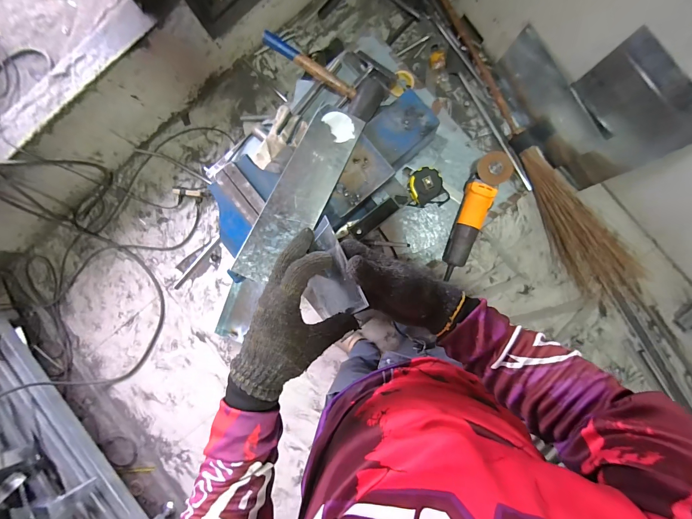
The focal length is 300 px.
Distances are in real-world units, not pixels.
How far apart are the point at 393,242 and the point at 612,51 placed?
87.5 centimetres

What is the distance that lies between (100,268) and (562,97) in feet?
7.230

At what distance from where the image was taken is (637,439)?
253 millimetres

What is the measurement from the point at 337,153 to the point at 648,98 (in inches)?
39.39

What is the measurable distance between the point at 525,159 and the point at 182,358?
68.84 inches

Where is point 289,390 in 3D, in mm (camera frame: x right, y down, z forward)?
(-258, 598, 1354)

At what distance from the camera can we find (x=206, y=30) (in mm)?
1145

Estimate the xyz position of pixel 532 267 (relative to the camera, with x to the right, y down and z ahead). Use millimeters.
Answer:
(793, 35, 1260)

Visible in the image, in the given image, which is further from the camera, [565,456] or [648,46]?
[648,46]

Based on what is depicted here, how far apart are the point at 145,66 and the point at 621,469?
157.7 cm

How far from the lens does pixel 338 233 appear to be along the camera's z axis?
2.588 ft

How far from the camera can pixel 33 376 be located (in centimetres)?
130.6

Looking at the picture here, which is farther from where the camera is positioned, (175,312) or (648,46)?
(175,312)

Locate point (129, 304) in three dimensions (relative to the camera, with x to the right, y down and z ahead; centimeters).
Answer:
(-101.8, 21.2, 140.1)

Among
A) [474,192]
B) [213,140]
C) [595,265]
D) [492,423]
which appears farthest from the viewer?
[213,140]

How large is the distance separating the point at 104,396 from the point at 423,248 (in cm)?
161.7

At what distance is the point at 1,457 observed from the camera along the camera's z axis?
44.65 inches

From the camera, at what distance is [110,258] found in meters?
1.410

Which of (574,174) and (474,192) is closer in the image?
(474,192)

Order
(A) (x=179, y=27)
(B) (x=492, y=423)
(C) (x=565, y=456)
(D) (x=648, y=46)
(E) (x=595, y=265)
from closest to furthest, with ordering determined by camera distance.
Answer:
(C) (x=565, y=456), (B) (x=492, y=423), (D) (x=648, y=46), (A) (x=179, y=27), (E) (x=595, y=265)

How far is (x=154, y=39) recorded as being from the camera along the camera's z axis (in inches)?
41.56

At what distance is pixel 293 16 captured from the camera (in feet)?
4.245

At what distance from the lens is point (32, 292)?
4.690 feet
